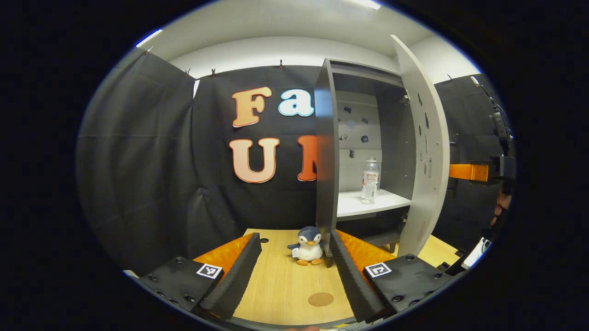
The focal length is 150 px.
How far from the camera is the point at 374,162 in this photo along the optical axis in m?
0.51

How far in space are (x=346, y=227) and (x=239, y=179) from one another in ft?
2.42

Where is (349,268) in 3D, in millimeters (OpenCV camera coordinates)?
(40, 82, 76)

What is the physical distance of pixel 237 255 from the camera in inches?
3.84

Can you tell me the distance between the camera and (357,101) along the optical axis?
0.70m

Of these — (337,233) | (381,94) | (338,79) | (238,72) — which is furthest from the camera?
(238,72)

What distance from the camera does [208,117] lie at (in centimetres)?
88.0

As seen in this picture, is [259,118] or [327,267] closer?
[327,267]

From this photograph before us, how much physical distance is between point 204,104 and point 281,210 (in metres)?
1.06

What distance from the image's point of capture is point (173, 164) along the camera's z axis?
0.67m

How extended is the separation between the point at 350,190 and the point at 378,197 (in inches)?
7.28

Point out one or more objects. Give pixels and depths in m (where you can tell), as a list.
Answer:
- cabinet door (425, 147)
- plush penguin (307, 246): 0.557 m
- clear bottle (369, 180)
- cabinet shelf (368, 203): 0.510 m
- wooden table (285, 294)
- round coaster (320, 299)

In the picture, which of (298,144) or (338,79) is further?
(298,144)

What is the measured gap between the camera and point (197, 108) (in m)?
0.85

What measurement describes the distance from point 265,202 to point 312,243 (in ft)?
1.61

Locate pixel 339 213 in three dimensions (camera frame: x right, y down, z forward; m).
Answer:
(0.157, 0.179, 0.461)

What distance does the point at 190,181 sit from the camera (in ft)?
2.57

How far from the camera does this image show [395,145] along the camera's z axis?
0.59 metres
